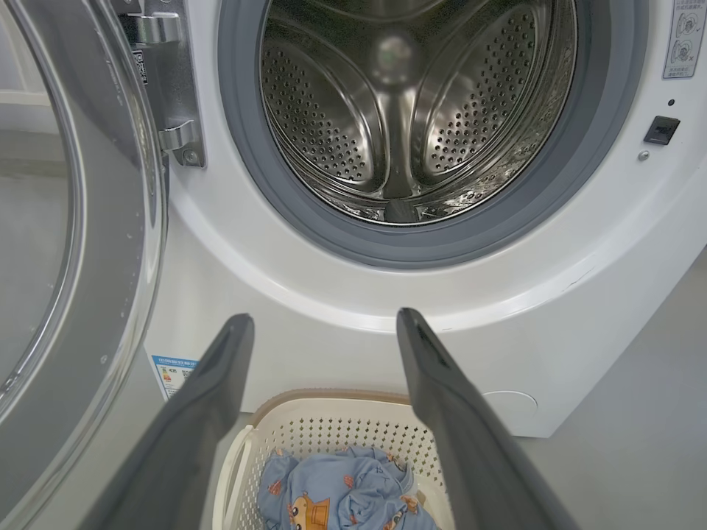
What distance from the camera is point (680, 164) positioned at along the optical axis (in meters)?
0.30

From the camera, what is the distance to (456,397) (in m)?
0.08

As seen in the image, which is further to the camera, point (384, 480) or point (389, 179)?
point (389, 179)

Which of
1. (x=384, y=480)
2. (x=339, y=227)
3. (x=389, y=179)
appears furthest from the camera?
(x=389, y=179)

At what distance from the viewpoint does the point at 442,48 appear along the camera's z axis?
50.7 centimetres

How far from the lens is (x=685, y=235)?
328 mm

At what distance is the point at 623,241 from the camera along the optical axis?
337 millimetres

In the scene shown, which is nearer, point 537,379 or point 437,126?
point 537,379

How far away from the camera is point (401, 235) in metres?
0.38

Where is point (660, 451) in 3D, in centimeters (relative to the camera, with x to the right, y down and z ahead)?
(46.9, 28.5, 56.4)

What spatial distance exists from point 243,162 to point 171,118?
2.48 inches

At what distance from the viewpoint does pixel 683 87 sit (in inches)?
10.53

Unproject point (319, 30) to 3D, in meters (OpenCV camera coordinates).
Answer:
(-0.046, -0.321, 0.485)

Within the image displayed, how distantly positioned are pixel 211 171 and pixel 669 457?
0.75 m

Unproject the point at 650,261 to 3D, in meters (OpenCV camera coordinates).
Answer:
(0.275, -0.003, 0.345)

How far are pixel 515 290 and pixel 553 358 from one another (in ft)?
0.37

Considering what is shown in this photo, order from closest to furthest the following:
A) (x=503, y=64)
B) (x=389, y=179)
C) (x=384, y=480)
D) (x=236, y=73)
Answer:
(x=236, y=73)
(x=384, y=480)
(x=503, y=64)
(x=389, y=179)

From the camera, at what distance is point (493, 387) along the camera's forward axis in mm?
469

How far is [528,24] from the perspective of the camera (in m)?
0.48

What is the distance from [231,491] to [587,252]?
1.345 ft

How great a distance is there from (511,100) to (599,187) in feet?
0.95

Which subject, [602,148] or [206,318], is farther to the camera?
[206,318]

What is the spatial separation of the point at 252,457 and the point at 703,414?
74.3 cm
